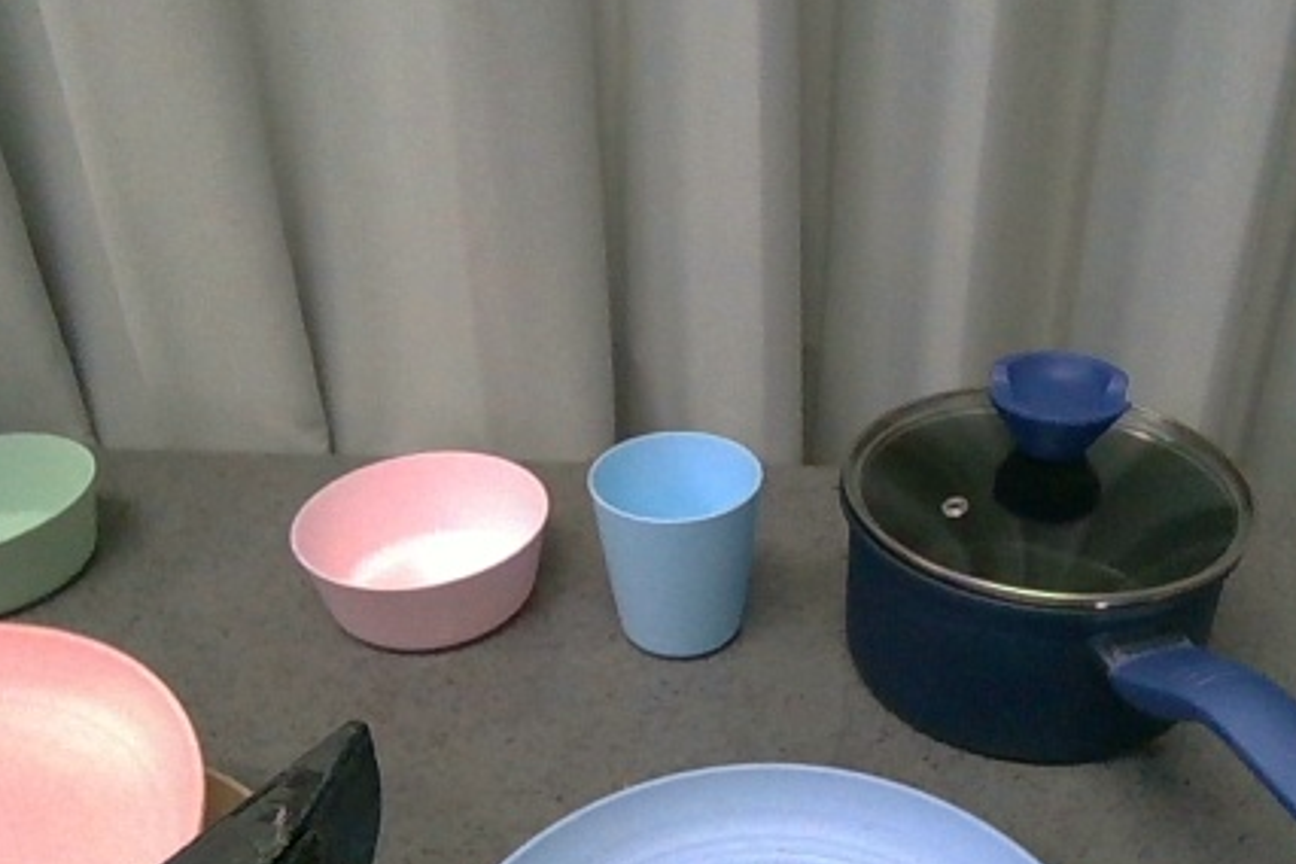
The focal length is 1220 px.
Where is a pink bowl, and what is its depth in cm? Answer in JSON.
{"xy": [418, 546], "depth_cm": 62.4}
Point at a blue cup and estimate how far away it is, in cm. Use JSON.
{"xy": [686, 470], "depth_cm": 58.1}
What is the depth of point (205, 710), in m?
0.531
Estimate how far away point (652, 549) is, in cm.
52.1
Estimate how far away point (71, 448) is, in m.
0.640
